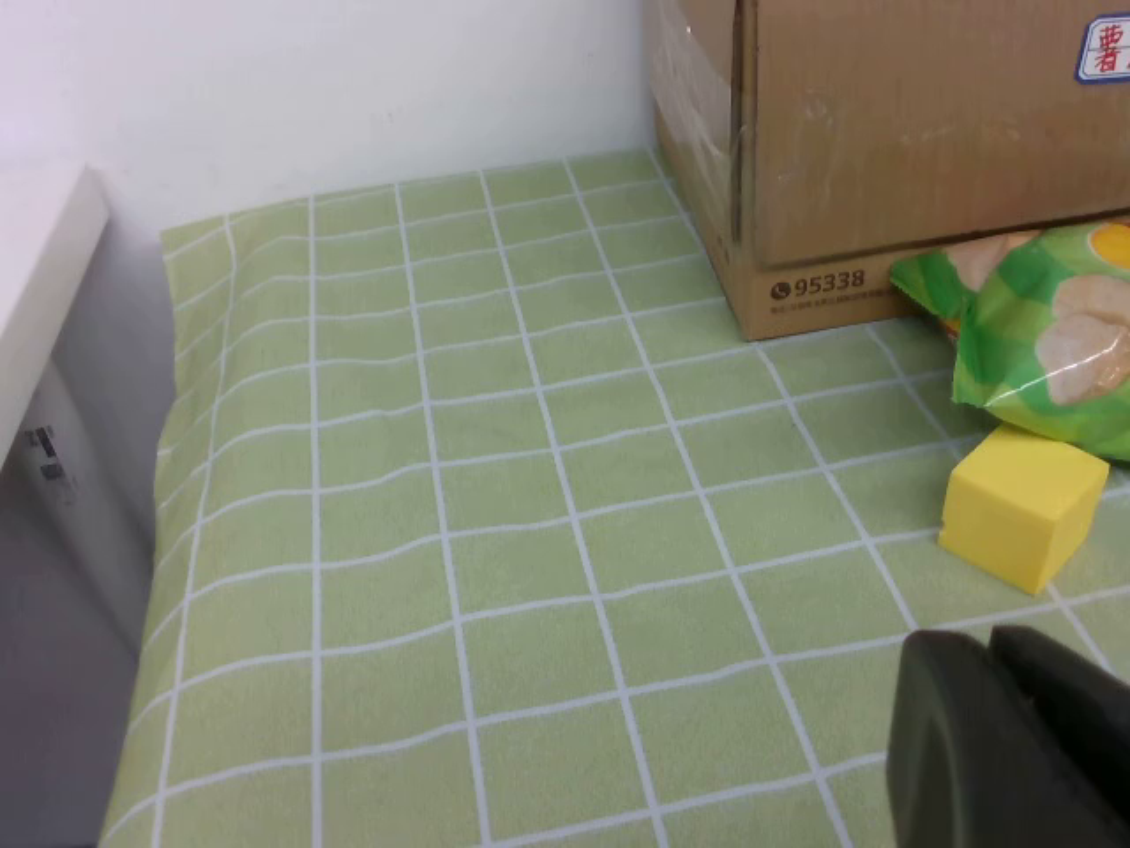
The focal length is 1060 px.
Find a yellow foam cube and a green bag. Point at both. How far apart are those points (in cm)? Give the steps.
Yellow foam cube: at (1021, 495), depth ≈ 34.7 cm
Green bag: at (1033, 301), depth ≈ 35.5 cm
Difference across the image ≈ 6.4 cm
Depth difference = 35.5 - 34.7 = 0.8 cm
Total distance = sqrt(difference across the image^2 + depth difference^2) = sqrt(6.4^2 + 0.8^2) = 6.4 cm
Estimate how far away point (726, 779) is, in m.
0.312
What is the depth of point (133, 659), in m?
0.813
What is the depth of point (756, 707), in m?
0.329
